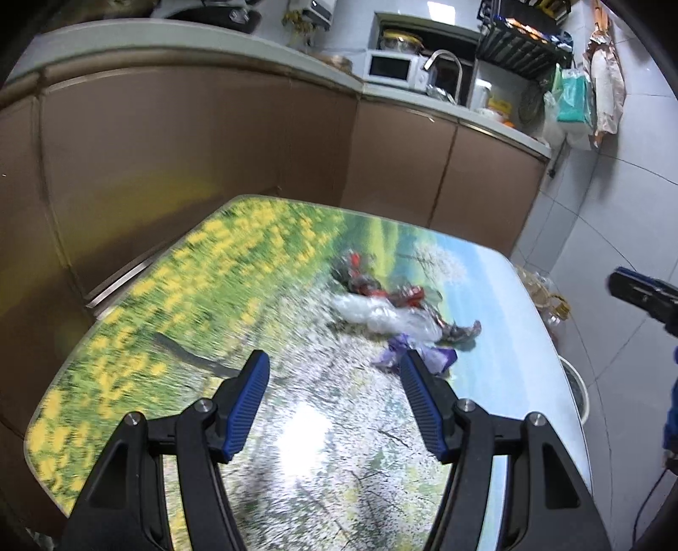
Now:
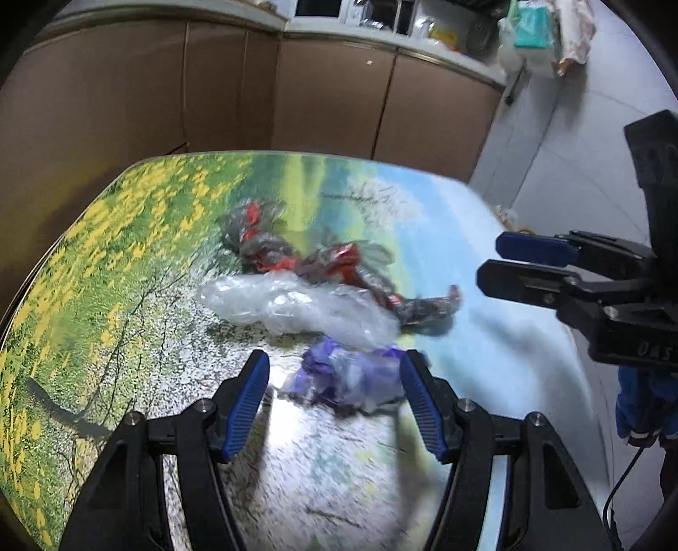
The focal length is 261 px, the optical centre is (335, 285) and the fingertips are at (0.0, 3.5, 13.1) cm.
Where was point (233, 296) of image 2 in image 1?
[352, 304]
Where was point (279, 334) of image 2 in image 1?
[374, 331]
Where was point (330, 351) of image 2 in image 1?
[407, 338]
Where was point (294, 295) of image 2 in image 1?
[387, 310]
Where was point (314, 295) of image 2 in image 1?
[398, 312]
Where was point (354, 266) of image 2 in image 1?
[420, 301]
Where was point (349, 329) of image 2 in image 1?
[417, 331]
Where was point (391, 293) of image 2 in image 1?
[439, 319]
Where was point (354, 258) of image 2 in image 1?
[421, 296]
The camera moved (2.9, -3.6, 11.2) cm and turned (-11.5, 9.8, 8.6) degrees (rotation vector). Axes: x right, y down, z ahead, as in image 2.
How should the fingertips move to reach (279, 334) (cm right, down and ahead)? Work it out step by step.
Match in image 1: (374, 331)
Lens distortion: small
With the camera's turn undone = (374, 331) rotated by (11.5, -9.8, -8.6) degrees = (331, 275)
Disparity in y = 275 − 334 = -59 px
Pixels from centre = 275 − 285 = -10 px
Depth = (focal length × move down − pixels from centre × move ahead) / disparity = (261 × (-3.6) − (-10) × 11.2) / (-59) = (-939.6 − (-112)) / (-59) = -827.6 / (-59) = 14.0 cm
Right of the camera = (x − centre x) × depth / focal length = (279 − 335) × 14.0 / 261 = -3.0 cm
Down from the camera = (y − centre y) × depth / focal length = (334 − 285) × 14.0 / 261 = 2.6 cm
From the fingertips = (right, down, depth) − fingertips = (-3.0, 2.6, 14.0) − (0.0, 3.5, 13.1) = (-3.0, -0.9, 0.9) cm
Between the fingers? maybe
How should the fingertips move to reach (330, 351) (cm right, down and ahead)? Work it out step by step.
Match in image 1: (407, 338)
Lens distortion: small
With the camera's turn undone = (407, 338) rotated by (11.5, -9.8, -8.6) degrees = (363, 277)
Disparity in y = 277 − 351 = -74 px
Pixels from centre = 277 − 285 = -8 px
Depth = (focal length × move down − pixels from centre × move ahead) / disparity = (261 × (-3.6) − (-8) × 11.2) / (-74) = (-939.6 − (-89.6)) / (-74) = -850 / (-74) = 11.5 cm
Right of the camera = (x − centre x) × depth / focal length = (330 − 335) × 11.5 / 261 = -0.2 cm
Down from the camera = (y − centre y) × depth / focal length = (351 − 285) × 11.5 / 261 = 2.9 cm
From the fingertips = (right, down, depth) − fingertips = (-0.2, 2.9, 11.5) − (0.0, 3.5, 13.1) = (-0.2, -0.6, -1.6) cm
Between the fingers? yes
